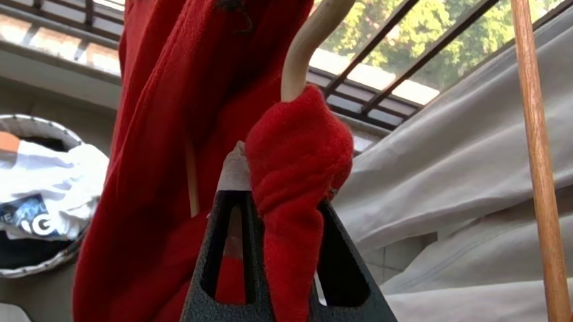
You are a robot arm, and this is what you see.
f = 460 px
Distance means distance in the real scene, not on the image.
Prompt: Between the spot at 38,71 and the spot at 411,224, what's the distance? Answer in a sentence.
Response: The Euclidean distance from the spot at 38,71 to the spot at 411,224 measures 0.970 meters.

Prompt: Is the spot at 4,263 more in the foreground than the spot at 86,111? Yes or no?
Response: yes

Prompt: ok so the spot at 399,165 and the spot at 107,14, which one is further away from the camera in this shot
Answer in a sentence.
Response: Between the spot at 399,165 and the spot at 107,14, the more distant from the lens is the spot at 107,14.

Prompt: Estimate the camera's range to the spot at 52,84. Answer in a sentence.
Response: The range from the camera to the spot at 52,84 is 1.136 meters.

